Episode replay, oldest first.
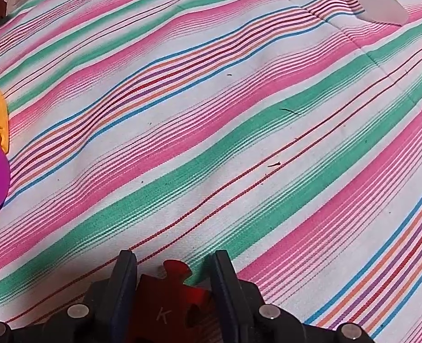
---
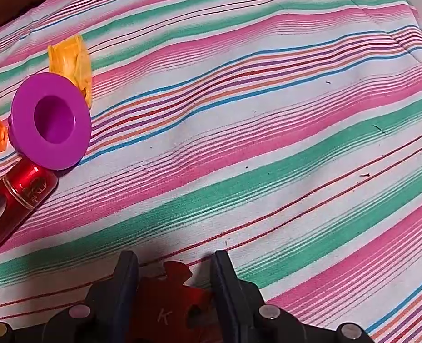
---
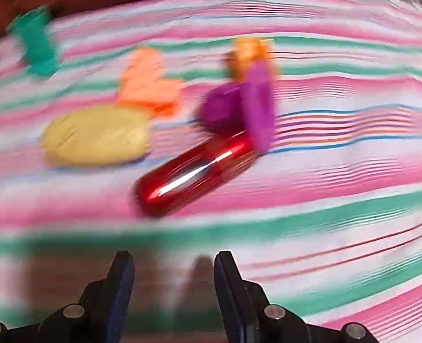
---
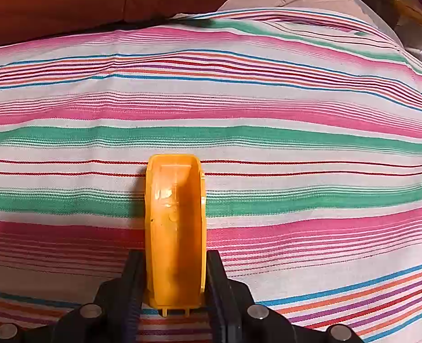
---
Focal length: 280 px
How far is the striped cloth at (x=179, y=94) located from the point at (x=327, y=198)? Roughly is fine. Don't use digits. Twelve centimetres
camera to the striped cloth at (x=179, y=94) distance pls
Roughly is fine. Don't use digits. Eighteen centimetres
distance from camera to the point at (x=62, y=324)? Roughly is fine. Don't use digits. Six centimetres
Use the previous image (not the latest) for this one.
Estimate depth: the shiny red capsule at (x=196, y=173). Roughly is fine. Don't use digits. Fifteen centimetres
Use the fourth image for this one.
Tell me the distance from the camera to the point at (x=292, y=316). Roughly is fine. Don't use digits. Twelve centimetres
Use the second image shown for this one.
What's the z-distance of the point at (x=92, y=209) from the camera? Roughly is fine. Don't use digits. Fourteen centimetres
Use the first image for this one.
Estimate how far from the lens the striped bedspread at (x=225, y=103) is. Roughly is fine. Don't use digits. Seventeen centimetres
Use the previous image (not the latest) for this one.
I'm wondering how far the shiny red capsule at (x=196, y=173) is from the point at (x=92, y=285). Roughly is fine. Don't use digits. Eight centimetres
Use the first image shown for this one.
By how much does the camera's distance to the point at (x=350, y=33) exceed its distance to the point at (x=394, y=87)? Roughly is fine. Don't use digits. Three centimetres
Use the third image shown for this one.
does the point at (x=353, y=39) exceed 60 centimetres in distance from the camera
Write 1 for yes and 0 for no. 0
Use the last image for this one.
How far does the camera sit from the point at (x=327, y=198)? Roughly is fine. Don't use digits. Fifteen centimetres
